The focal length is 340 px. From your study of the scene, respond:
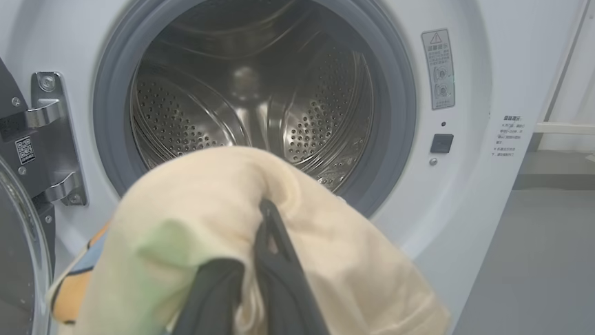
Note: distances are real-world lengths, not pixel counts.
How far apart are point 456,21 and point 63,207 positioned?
1.389 ft

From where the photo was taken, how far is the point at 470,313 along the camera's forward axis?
76.9cm

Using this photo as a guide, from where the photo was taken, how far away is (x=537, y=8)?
31.0 cm

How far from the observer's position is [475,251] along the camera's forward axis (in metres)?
0.439

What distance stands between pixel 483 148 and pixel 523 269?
28.50 inches

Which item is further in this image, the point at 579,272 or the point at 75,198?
the point at 579,272

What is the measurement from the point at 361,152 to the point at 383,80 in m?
0.093

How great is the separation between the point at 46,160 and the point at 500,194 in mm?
465

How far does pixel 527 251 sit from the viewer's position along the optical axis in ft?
3.248

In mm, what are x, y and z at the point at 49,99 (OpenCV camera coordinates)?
(-220, -60, 274)

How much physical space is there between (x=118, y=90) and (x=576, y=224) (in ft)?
4.437

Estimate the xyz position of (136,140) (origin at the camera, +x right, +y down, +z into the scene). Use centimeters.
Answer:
(-17.3, -2.8, 34.7)

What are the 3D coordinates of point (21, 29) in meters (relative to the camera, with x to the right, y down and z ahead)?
(-0.224, -0.112, 0.243)

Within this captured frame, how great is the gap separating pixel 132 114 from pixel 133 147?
0.038m

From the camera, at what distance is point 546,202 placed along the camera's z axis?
1.255 meters

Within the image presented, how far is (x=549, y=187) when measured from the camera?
1.365 m

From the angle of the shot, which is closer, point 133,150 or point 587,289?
point 133,150

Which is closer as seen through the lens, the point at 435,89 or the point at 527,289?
the point at 435,89

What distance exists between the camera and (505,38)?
0.318 m

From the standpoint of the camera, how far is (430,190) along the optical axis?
40.6cm

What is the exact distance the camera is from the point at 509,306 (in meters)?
0.806
